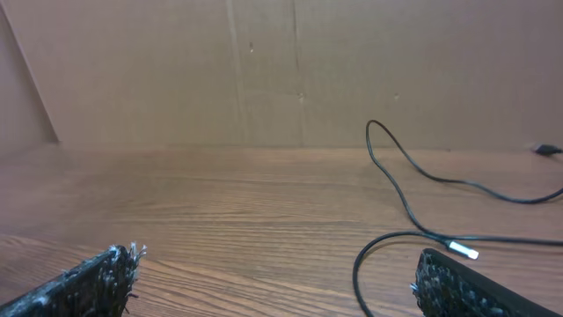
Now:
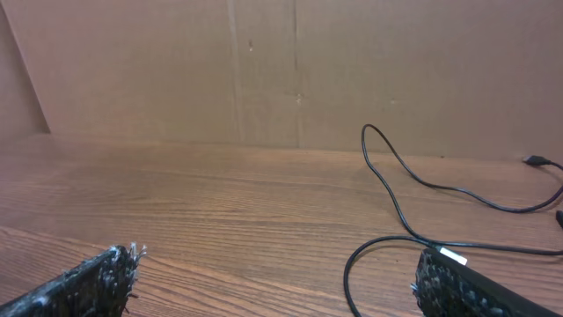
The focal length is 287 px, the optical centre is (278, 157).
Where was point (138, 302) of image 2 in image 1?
[149, 306]
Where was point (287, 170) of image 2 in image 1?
[292, 169]
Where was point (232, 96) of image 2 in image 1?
[235, 98]
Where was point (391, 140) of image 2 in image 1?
[397, 135]
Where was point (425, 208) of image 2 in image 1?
[433, 202]
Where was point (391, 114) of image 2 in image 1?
[396, 108]
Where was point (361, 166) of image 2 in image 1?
[366, 163]
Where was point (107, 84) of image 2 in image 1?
[112, 92]
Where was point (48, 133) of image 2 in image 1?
[57, 142]
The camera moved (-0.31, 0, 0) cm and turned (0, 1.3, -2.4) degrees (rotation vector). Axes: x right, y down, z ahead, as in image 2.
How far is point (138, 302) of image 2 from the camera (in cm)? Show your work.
In image 1: (149, 306)
Lens distortion: small
Without the rotation = (149, 306) rotated by (0, -1.3, 2.4) degrees = (135, 302)
Shift in x = 135 − 138 = -3 px, too small to triangulate
Estimated depth ≈ 30.6 cm
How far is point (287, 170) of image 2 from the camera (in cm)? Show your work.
In image 1: (292, 169)
Lens distortion: small
Without the rotation = (292, 169) rotated by (0, -1.3, 2.4) degrees = (285, 169)
Shift in x = 285 − 287 = -2 px, too small to triangulate
Estimated depth ≈ 56.4 cm
